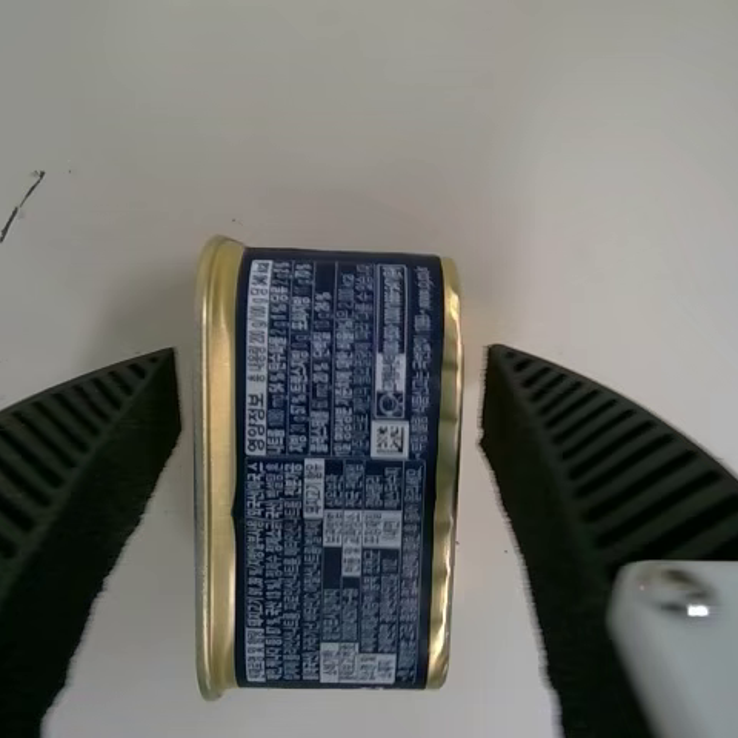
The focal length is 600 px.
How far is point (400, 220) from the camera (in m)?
0.167
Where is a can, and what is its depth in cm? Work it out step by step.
Pixel: (335, 492)
Endpoints: (327, 687), (331, 250)
Apparent size = √((331 − 327)² + (687 − 250)²) = 437 px
Actual size ≈ 9.1 cm
Distance from the camera = focal length × actual size / apparent size = 600 × 9.1 / 437 = 12.5 cm
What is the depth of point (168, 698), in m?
0.182
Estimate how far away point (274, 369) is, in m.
0.118
